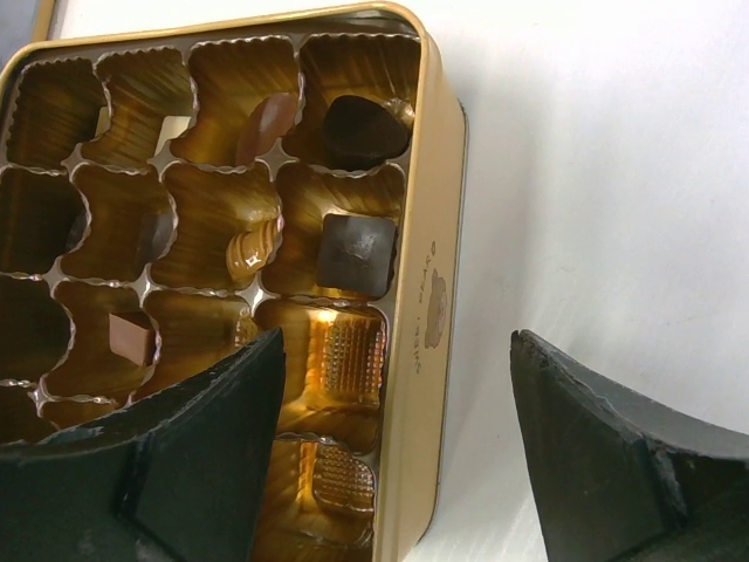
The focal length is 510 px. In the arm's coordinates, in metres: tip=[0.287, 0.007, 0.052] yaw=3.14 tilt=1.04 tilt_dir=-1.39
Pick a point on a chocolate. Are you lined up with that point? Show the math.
Chocolate: pixel (364, 135)
Going straight down, the gripper lands at: (395, 339)
Offset right in the picture ≈ -0.015 m
Offset up in the picture ≈ 0.071 m
Picture right, in the arm's axes = (cos(yaw), sin(yaw)) = (cos(3.14), sin(3.14)) = (-1.000, 0.002)
Picture up, in the arm's axes = (-sin(yaw), cos(yaw)) = (-0.002, -1.000)
Move = offset right × picture right + offset up × picture up = -0.015 × (-1.000, 0.002) + 0.071 × (-0.002, -1.000) = (0.015, -0.071) m
New position = tip + move = (0.287, 0.007) + (0.015, -0.071) = (0.302, -0.064) m
Length of the move = √(0.015² + (-0.071)²) = 0.073 m
Lined up (within 0.02 m)? 0.073 ≥ 0.02, so no
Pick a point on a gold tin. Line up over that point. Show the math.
Gold tin: pixel (125, 198)
Going straight down, the gripper lands at: (395, 339)
Offset right in the picture ≈ -0.108 m
Offset up in the picture ≈ 0.054 m
Picture right, in the arm's axes = (cos(yaw), sin(yaw)) = (cos(3.14), sin(3.14)) = (-1.000, 0.002)
Picture up, in the arm's axes = (-sin(yaw), cos(yaw)) = (-0.002, -1.000)
Move = offset right × picture right + offset up × picture up = -0.108 × (-1.000, 0.002) + 0.054 × (-0.002, -1.000) = (0.108, -0.054) m
New position = tip + move = (0.287, 0.007) + (0.108, -0.054) = (0.395, -0.047) m
Length of the move = √(0.108² + (-0.054)²) = 0.121 m
Lined up before moving (within 0.02 m)? 0.121 ≥ 0.02, so no
